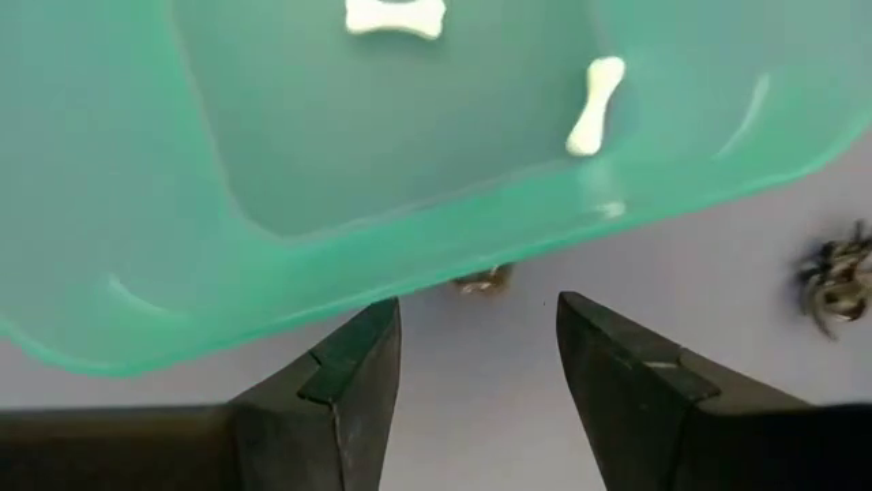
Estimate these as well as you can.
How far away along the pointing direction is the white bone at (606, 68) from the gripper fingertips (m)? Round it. 0.03 m.
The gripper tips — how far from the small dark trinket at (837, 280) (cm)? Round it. 11 cm.
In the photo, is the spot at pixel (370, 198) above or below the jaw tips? Above.
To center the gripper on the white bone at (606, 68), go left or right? Right.
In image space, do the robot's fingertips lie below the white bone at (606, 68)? Yes.
